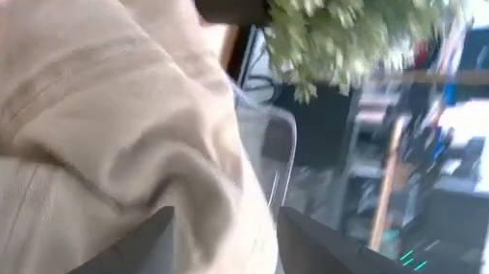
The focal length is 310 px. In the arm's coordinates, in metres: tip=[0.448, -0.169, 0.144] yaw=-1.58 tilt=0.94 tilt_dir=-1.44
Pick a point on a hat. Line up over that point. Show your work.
Hat: pixel (106, 136)
Spot straight below the gripper: (175, 203)
Error right in the image: about -0.022 m
Error up in the image: about 0.029 m
Image right, in the arm's axes = (cos(yaw), sin(yaw)) = (cos(-1.58), sin(-1.58)) = (-0.009, -1.000)
Image up, in the arm's axes = (-sin(yaw), cos(yaw)) = (1.000, -0.009)
Move = error right * image right + error up * image up = -0.022 * (-0.009, -1.000) + 0.029 * (1.000, -0.009) = (0.029, 0.022) m
Target = tip + move = (0.448, -0.169) + (0.029, 0.022) = (0.477, -0.147) m
Distance to move = sqrt(0.029^2 + 0.022^2) = 0.036 m
Lined up before moving (within 0.02 m)? 0.036 >= 0.02, so no
